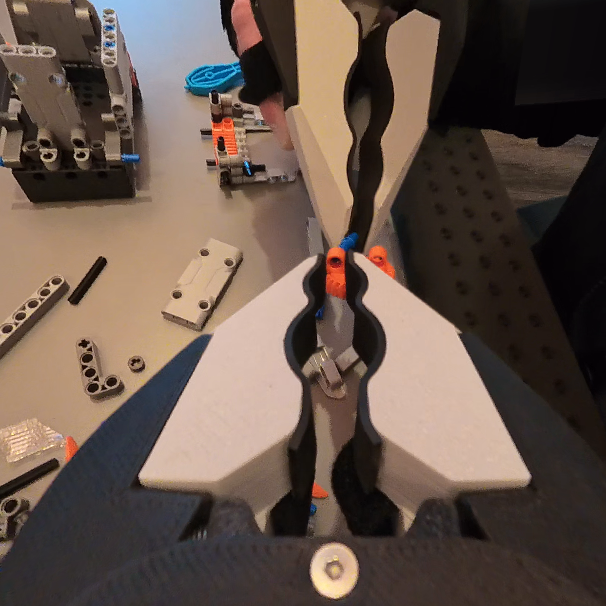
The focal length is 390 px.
What distance is there between the long grey beam at pixel 4,342 and the grey plate at pixel 202,283? Reply in plain English.
They're about 9.6 cm apart.
What distance is there between point 430,352 and point 575,595? Reply in plain English.
They're about 4.9 cm apart.
What distance is there between point 505,211 and point 454,385? Reply in plain English.
They're about 25.3 cm apart.
What distance is there between point 24,11 and point 552,383? Reply in plain English.
They're about 37.7 cm apart.
